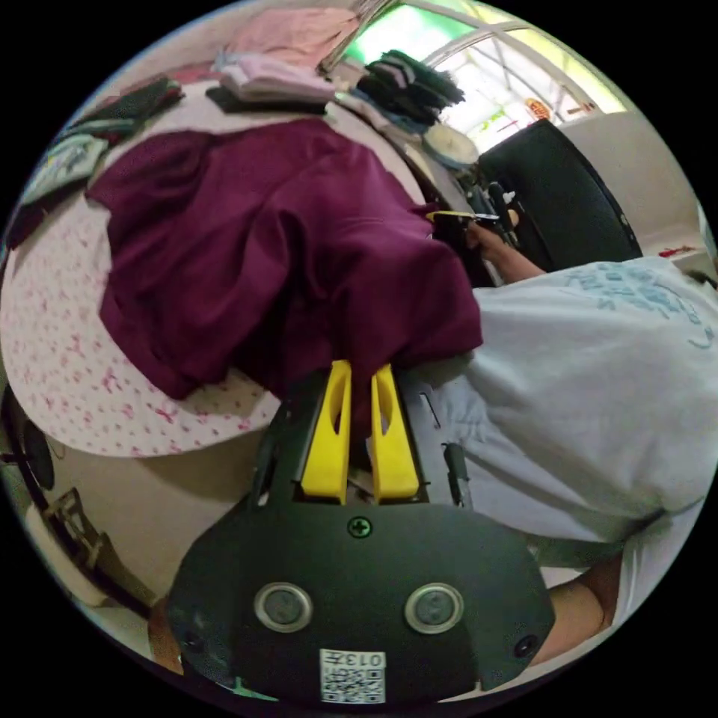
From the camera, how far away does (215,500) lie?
78.4cm

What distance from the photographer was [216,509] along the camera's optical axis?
77.5cm

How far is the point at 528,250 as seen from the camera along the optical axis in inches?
31.12

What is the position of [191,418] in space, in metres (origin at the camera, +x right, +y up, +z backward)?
(-0.206, -0.066, -0.202)

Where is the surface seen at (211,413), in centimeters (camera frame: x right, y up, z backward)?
(-18.4, -6.0, -21.6)

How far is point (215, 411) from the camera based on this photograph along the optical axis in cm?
21.9

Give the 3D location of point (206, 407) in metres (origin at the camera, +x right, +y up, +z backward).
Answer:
(-0.189, -0.053, -0.214)

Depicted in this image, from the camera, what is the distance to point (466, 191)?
2.680ft

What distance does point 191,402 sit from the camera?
0.203 m

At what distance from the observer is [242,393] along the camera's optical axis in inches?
9.58

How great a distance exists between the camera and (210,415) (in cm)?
21.5

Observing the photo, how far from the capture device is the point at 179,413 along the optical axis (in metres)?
0.194
